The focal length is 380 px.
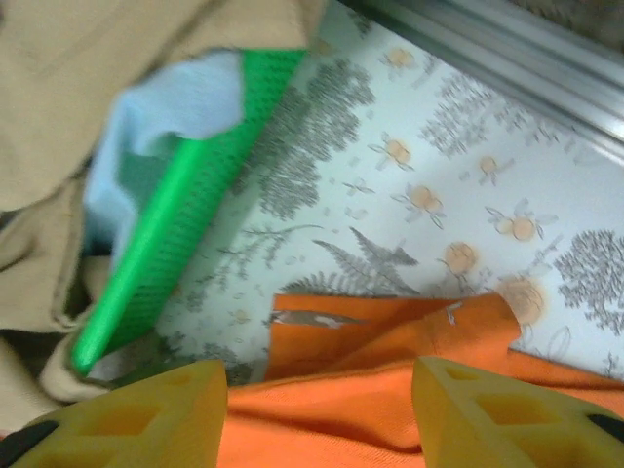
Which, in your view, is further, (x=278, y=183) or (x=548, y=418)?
(x=278, y=183)

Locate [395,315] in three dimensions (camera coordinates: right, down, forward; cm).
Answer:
(5.1, 5.2, 24.1)

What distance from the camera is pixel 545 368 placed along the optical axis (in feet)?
0.68

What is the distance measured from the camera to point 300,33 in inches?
5.71

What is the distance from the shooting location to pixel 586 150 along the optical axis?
208 millimetres

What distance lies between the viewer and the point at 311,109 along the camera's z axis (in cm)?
27.1

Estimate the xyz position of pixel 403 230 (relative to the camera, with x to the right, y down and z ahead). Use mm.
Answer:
(57, -2, 244)

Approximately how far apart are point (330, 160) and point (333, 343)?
0.409 feet

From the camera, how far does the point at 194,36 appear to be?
0.535 feet

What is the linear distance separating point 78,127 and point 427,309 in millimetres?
222

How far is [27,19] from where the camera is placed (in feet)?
0.67

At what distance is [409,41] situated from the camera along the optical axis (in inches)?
9.74

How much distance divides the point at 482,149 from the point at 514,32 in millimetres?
73

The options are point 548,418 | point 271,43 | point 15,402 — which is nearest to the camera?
point 548,418

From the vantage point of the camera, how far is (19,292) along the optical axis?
0.24 meters

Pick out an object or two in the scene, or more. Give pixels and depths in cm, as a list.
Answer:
- green basket [186,224]: 24.9 cm

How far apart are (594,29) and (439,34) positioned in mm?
88

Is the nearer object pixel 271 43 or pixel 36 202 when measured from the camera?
pixel 271 43
